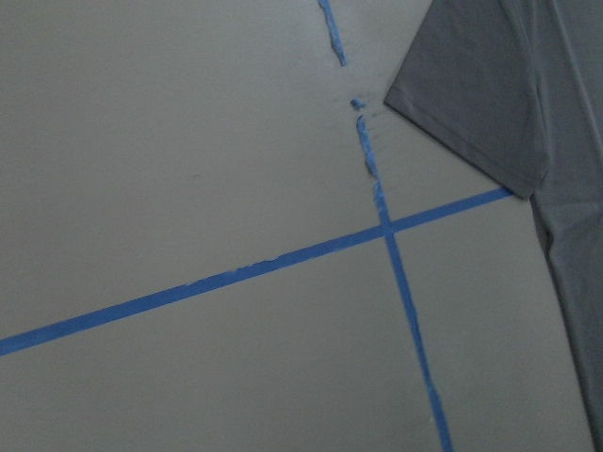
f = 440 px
Operator: For this image, is the surface at column 181, row 195 less than 23 centimetres away from the camera?
Robot: no
Operator: is the surface at column 521, row 15 nearer to camera compared to the surface at column 302, row 403
Robot: no
Operator: What depth does the camera see the surface at column 556, row 253 at? A rough figure will do. Don't use digits.
Robot: forty-two centimetres
Operator: Please report the distance between the lens and the surface at column 513, row 248. A rough figure will do. Don't use digits.
Robot: forty-one centimetres
Operator: So which is further, the surface at column 237, row 254 or the surface at column 447, row 146?
Robot: the surface at column 447, row 146
Operator: Measure how far the surface at column 513, row 248 and the surface at column 556, row 253 are from each other. A rough figure will do. Don't use digits.
Robot: five centimetres
Operator: how far between the surface at column 302, row 403 and the surface at column 521, row 15
A rough figure will do. Don't use digits.
Robot: forty-three centimetres
